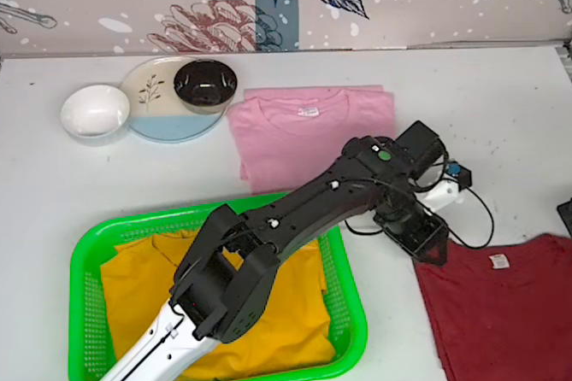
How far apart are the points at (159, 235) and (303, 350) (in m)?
0.255
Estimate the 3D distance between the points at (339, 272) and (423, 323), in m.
0.160
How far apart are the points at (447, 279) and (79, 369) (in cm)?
52.6
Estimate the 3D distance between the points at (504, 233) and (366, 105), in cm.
31.8
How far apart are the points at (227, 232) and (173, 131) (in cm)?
47.3
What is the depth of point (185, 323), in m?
0.660
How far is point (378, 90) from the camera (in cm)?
117.5
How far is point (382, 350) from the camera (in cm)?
86.3
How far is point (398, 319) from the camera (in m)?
0.895
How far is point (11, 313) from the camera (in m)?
0.911
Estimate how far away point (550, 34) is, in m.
1.274
